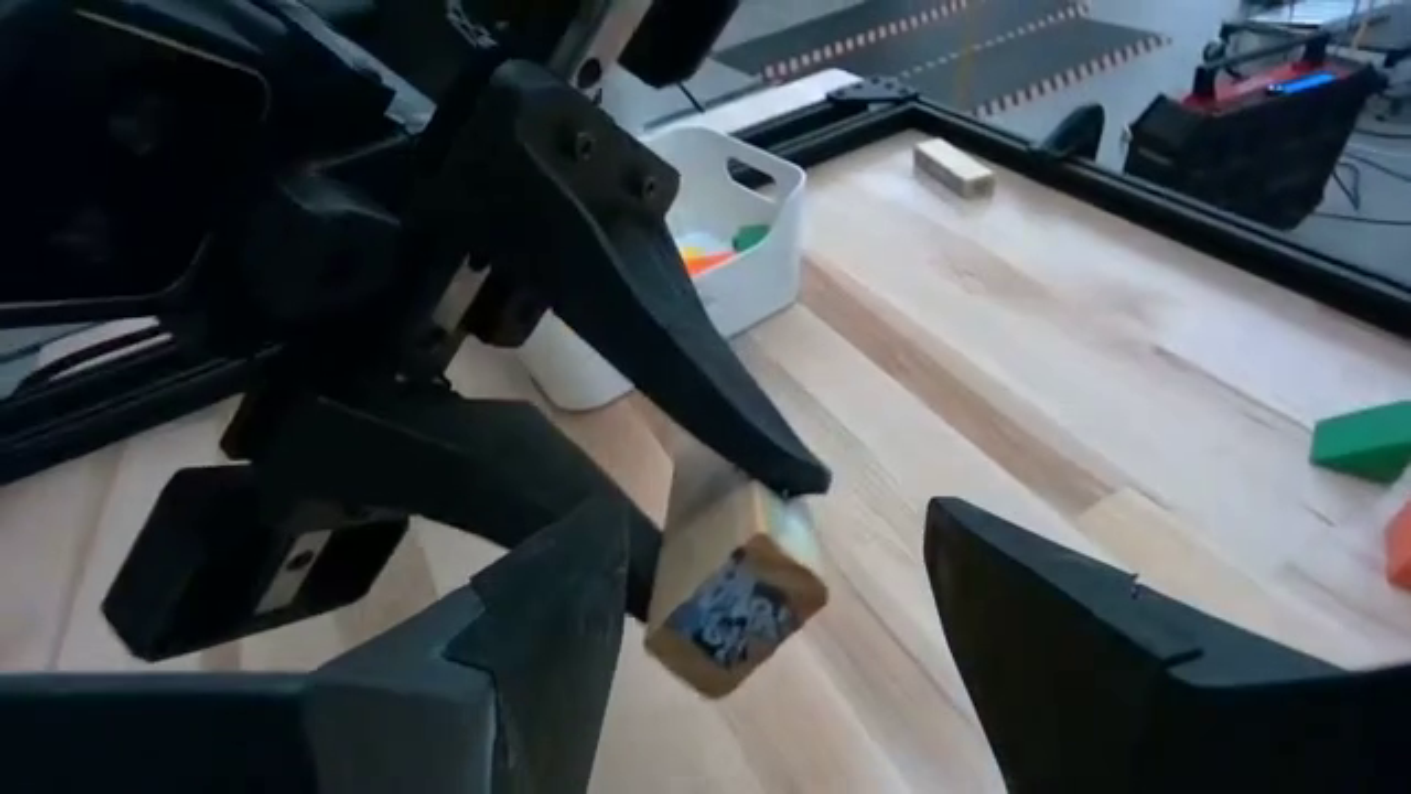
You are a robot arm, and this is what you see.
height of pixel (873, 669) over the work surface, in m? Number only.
0.000

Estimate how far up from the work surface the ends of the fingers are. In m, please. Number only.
0.187

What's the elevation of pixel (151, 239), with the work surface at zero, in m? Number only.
0.231

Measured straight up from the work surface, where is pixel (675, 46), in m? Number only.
0.227

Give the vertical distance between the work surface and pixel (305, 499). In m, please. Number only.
0.187

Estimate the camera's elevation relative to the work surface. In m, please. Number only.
0.275

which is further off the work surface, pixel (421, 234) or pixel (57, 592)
pixel (421, 234)

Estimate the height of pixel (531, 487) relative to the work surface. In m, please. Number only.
0.182

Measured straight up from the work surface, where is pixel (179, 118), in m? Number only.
0.246

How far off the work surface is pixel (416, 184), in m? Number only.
0.224

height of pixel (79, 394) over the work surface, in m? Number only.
0.020

